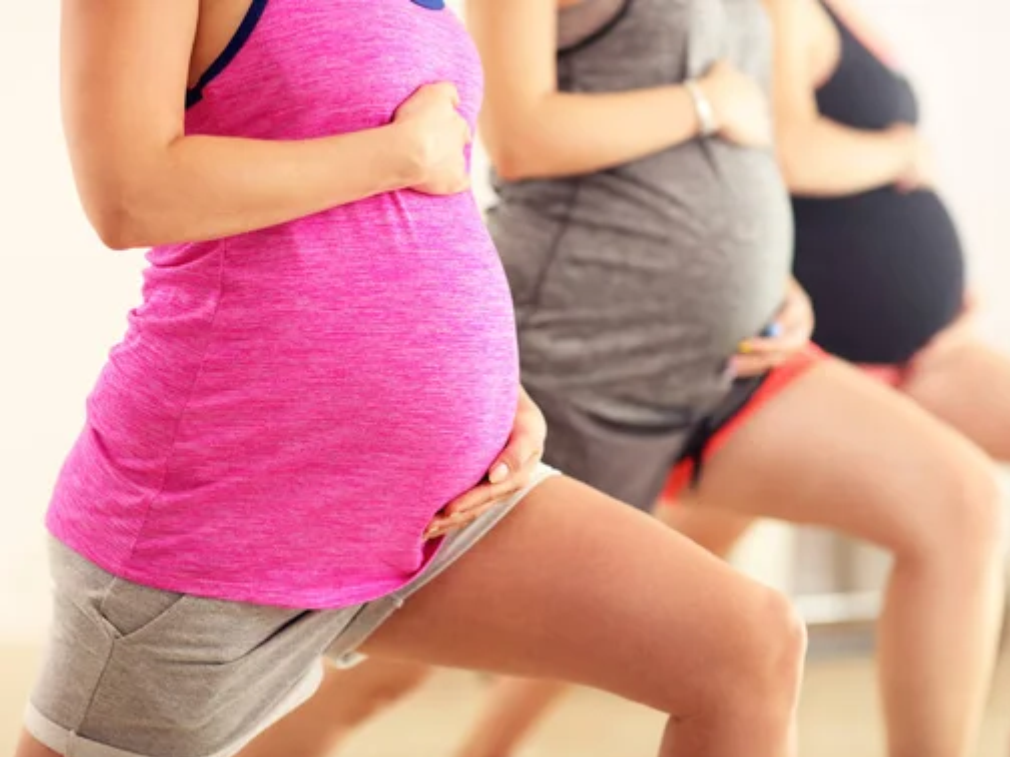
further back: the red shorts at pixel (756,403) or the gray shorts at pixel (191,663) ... red shorts
